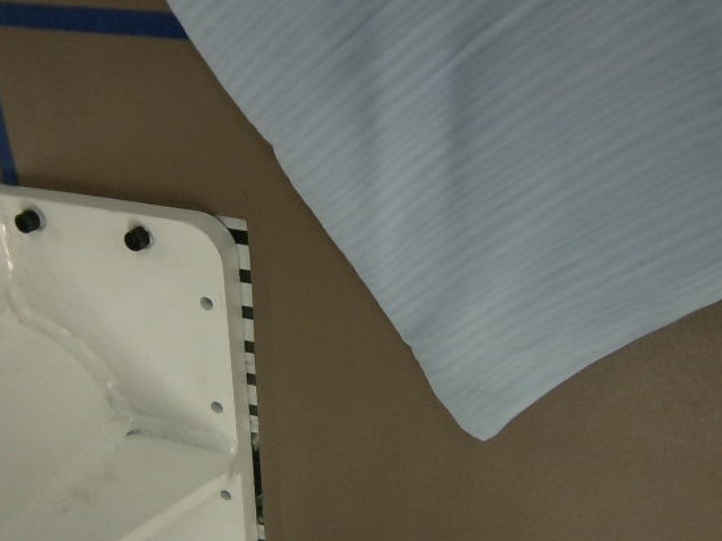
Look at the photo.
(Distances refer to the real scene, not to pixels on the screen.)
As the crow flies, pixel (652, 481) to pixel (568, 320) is 4 inches.
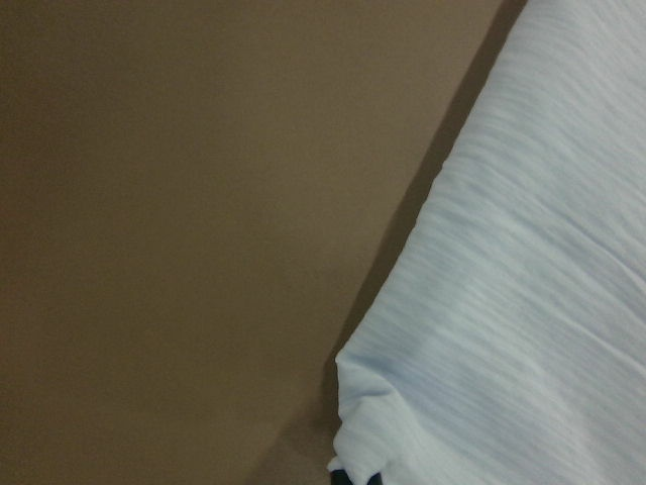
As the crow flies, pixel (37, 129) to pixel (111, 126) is 1 inch.
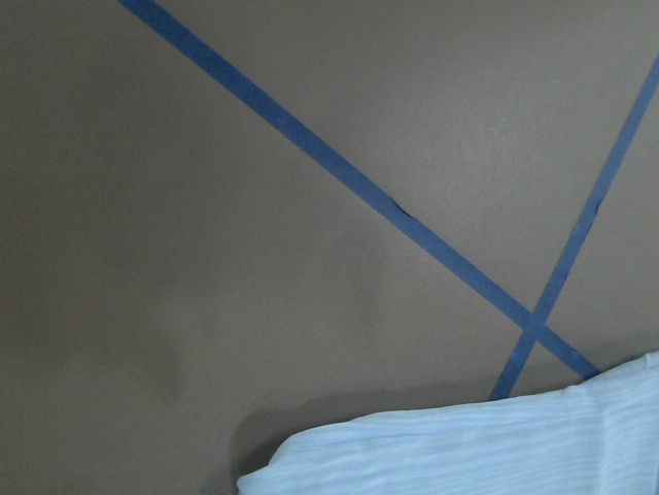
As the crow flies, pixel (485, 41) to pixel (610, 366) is 7 inches.
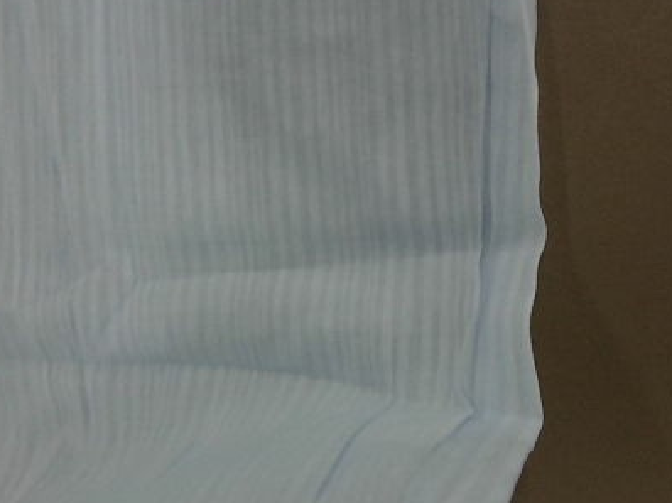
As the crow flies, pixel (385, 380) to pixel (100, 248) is 4 inches.
